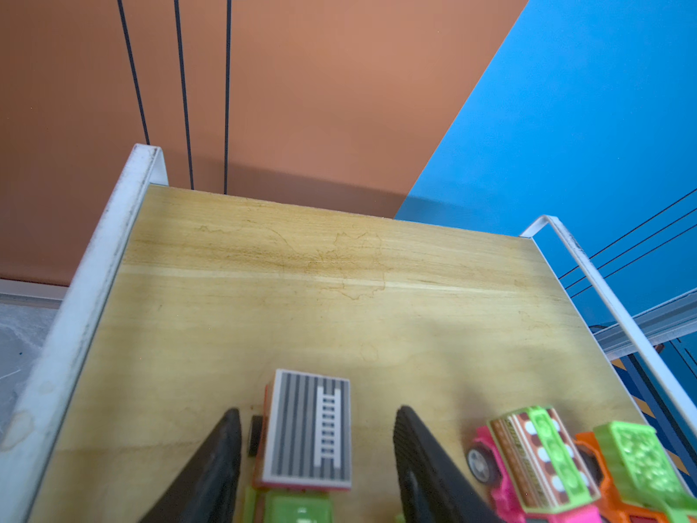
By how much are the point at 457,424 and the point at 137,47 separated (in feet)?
1.03

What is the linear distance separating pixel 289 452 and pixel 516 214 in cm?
39.6

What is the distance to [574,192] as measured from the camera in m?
0.37

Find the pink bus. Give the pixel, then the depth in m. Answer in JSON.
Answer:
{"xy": [532, 456], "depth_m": 0.115}

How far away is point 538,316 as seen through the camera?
0.689 ft

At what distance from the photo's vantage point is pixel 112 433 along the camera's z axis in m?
0.10

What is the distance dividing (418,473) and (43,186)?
0.43 meters

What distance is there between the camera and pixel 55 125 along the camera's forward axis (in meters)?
0.24

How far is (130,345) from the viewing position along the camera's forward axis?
0.369 ft

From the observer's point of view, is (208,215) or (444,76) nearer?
(208,215)

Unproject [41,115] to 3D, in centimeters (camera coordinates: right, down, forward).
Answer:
(-27.2, -12.1, 23.1)

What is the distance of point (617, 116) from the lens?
0.972ft

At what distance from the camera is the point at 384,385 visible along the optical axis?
0.14m

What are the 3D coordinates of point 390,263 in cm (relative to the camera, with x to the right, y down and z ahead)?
(2.6, 0.1, 18.9)

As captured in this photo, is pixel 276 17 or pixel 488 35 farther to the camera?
pixel 488 35

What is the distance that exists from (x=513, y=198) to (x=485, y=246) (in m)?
0.17

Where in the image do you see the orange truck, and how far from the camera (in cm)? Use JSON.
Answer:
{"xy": [636, 466], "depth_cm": 13.5}

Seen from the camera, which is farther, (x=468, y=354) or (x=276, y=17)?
(x=276, y=17)

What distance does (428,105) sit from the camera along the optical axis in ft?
0.87

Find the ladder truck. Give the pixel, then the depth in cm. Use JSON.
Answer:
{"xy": [306, 431], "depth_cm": 8.7}
